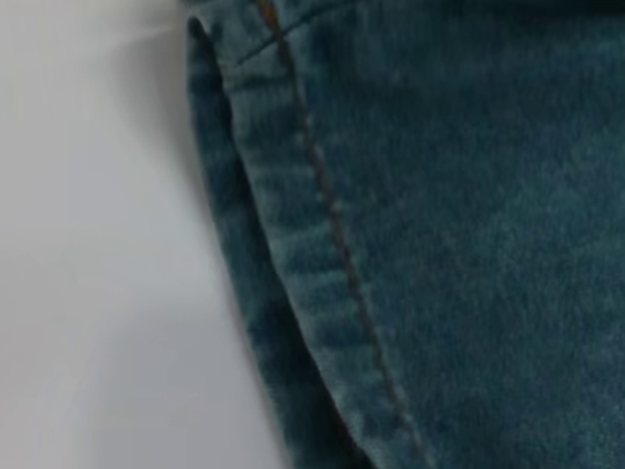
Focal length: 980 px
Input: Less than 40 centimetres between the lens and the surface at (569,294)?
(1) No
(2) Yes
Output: (2)
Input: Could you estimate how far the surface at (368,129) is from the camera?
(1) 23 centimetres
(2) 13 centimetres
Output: (1)
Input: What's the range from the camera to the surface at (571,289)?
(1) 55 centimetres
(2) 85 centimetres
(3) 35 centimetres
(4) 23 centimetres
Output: (4)
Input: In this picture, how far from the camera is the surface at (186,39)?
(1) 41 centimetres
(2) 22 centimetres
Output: (2)
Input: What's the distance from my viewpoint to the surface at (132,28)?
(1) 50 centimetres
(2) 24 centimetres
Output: (2)
